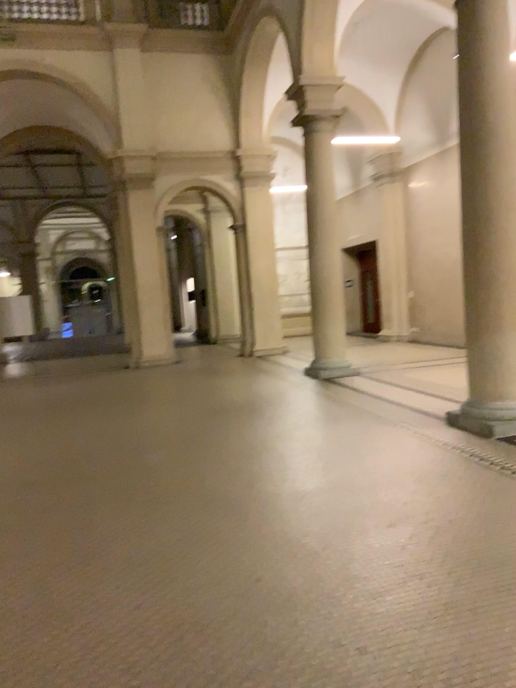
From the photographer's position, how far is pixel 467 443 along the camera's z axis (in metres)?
4.87

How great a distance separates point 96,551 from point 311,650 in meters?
1.52

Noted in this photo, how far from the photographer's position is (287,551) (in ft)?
10.3

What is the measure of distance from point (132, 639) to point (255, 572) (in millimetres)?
734

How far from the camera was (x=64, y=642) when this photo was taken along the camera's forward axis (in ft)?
7.92

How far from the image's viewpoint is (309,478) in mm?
4320

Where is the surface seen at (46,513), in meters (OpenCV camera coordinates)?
(-1.45, 1.21, 3.92)

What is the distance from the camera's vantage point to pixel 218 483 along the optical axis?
14.2ft

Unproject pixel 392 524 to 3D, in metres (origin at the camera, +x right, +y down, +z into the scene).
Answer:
(0.80, 1.11, 3.40)

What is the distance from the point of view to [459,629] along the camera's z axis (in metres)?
2.34

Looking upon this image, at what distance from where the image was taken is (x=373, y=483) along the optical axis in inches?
162

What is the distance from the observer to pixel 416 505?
12.0 feet

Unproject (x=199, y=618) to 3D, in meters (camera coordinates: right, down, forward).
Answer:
(-0.26, 1.25, 2.54)

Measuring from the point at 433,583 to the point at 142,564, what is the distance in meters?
1.50

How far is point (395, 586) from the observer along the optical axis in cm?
270
